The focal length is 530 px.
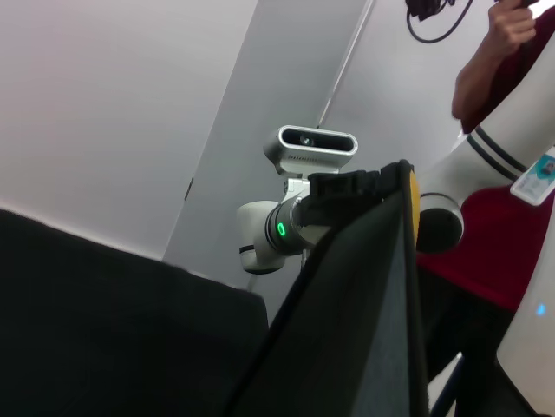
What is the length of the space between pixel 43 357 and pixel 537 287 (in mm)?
472

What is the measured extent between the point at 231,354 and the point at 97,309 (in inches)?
7.18

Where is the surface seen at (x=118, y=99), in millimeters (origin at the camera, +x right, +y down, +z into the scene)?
(-245, -178, 848)

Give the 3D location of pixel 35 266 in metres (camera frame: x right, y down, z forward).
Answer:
(-0.321, 0.075, 0.723)

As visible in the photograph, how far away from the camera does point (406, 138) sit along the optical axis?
143.6 centimetres

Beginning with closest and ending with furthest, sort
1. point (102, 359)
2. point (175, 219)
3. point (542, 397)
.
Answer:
point (542, 397)
point (102, 359)
point (175, 219)

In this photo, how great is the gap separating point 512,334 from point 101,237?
69.9 cm

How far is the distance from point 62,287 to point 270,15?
21.10 inches

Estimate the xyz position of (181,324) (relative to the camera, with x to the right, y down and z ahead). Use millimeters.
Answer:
(-123, 155, 724)

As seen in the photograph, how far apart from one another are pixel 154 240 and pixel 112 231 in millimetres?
73

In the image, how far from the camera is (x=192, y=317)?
75.4 centimetres

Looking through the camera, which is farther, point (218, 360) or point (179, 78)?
point (179, 78)

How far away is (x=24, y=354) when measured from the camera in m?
0.546

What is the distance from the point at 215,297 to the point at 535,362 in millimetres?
535

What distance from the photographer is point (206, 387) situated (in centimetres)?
61.0

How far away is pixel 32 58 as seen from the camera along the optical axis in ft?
2.655

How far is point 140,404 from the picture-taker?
541 mm

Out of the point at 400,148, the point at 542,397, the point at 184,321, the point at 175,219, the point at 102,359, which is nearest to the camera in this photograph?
the point at 542,397

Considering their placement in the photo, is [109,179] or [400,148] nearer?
[109,179]

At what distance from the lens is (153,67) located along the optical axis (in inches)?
33.09

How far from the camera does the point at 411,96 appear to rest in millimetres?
1400

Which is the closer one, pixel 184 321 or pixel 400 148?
pixel 184 321

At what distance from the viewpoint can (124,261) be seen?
84.7 cm
